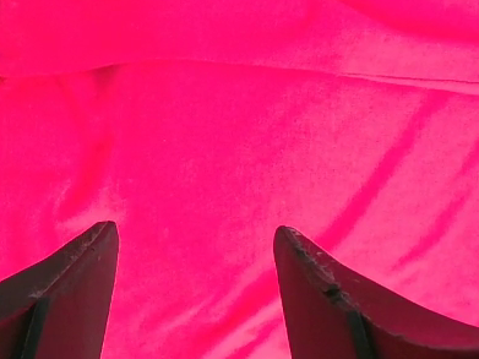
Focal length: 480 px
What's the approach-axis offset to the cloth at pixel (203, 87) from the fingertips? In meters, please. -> 0.104
